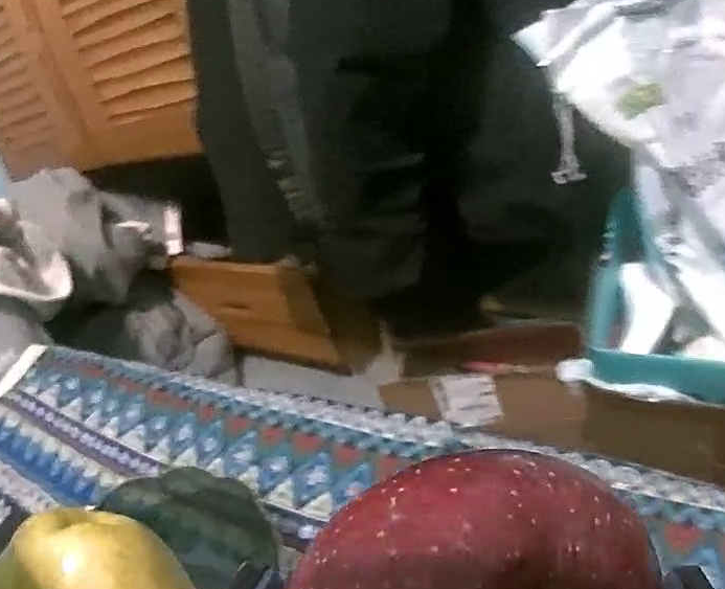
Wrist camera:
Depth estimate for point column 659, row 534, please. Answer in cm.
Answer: 32.6
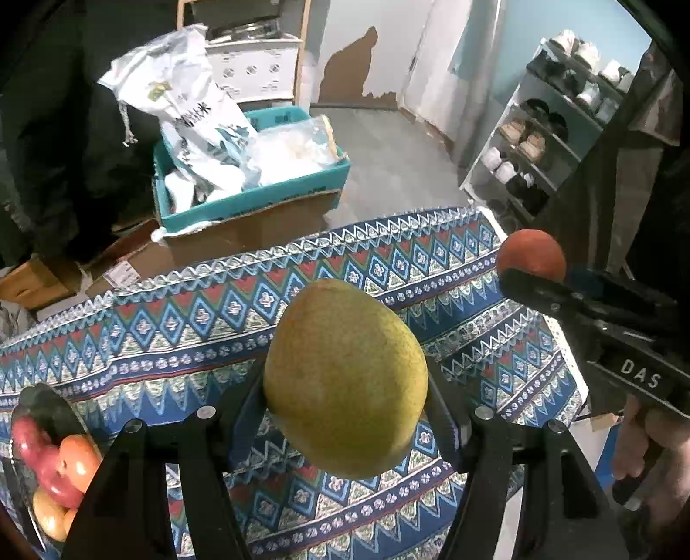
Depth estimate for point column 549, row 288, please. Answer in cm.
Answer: 10.2
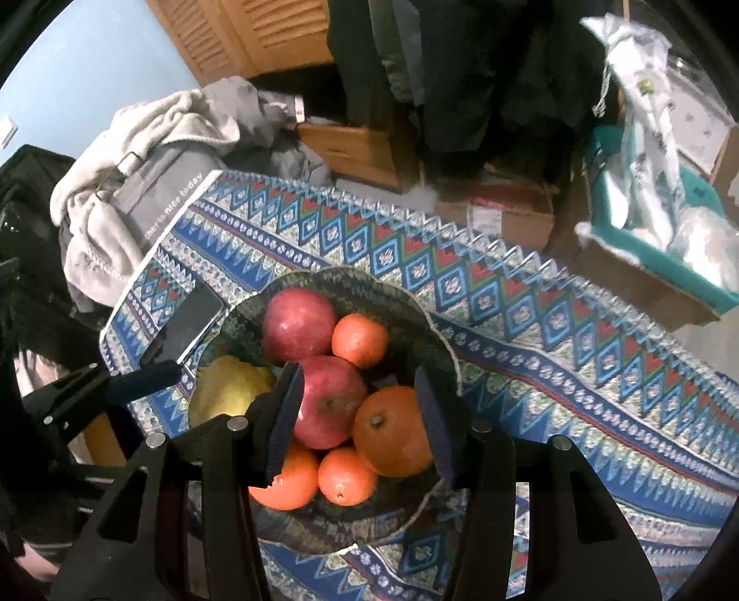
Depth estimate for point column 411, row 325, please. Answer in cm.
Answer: 24.6
